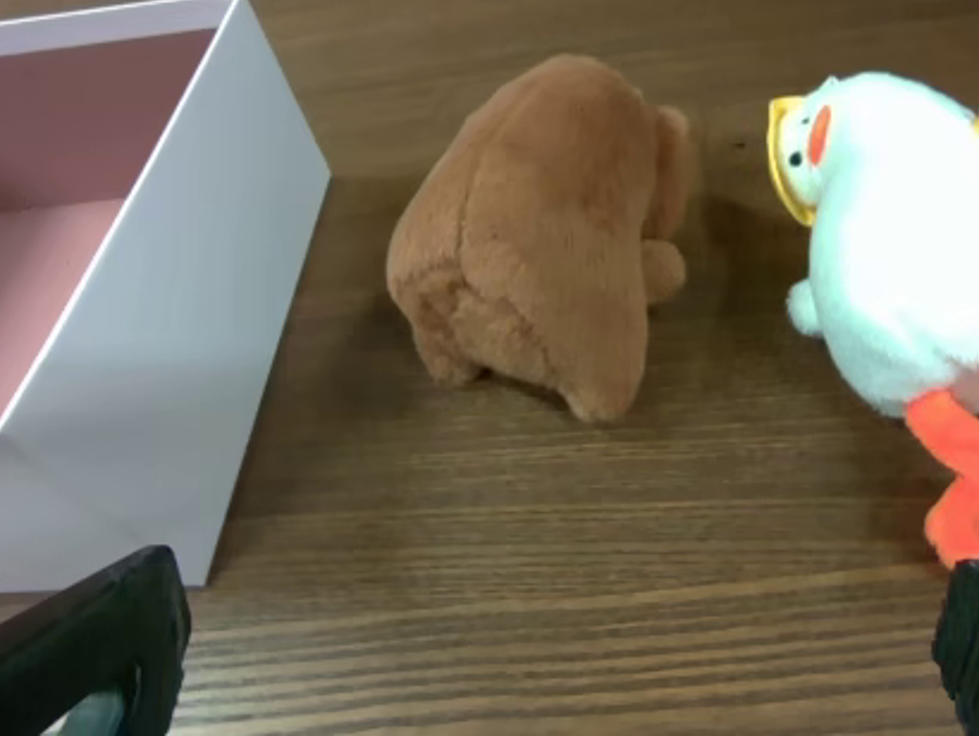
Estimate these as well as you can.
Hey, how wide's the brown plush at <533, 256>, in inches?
3.6 in.

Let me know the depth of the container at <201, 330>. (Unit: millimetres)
242 mm.

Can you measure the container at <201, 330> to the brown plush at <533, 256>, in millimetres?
112 mm.

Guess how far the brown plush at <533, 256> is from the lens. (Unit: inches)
8.3 in.

